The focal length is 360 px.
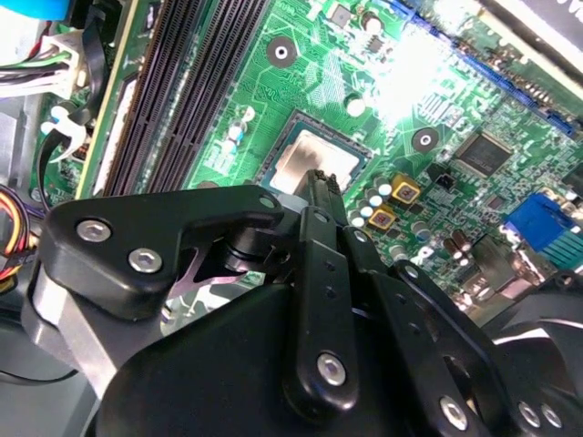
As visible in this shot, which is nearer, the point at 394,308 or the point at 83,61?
the point at 394,308

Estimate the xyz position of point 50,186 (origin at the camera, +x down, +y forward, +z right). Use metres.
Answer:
(-0.015, 0.179, -0.120)

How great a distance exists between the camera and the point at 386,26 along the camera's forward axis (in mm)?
138

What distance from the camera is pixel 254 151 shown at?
0.168m

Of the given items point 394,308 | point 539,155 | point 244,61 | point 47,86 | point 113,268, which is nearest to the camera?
point 113,268

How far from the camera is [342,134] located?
0.531 ft

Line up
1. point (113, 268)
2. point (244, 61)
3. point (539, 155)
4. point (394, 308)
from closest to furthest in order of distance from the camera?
point (113, 268) → point (394, 308) → point (244, 61) → point (539, 155)

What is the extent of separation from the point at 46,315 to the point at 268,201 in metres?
0.064

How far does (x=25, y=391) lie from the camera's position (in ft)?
0.709

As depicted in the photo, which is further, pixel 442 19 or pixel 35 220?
pixel 35 220

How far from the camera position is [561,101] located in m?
0.101

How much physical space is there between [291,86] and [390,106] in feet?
0.144

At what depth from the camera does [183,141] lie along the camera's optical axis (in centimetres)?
16.2

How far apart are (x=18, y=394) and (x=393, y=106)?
10.46 inches

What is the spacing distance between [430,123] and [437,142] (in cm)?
1.1

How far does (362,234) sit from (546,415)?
0.234 ft

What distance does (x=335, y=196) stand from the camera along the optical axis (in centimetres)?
15.3

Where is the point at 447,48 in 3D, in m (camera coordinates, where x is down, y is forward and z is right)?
(-0.067, 0.142, 0.063)

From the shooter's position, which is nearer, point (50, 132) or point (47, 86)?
point (47, 86)

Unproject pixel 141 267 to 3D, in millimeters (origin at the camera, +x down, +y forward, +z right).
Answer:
(10, 69, -29)

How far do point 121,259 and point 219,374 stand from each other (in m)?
0.029

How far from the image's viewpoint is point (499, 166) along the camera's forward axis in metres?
0.169

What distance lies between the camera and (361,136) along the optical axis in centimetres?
16.4
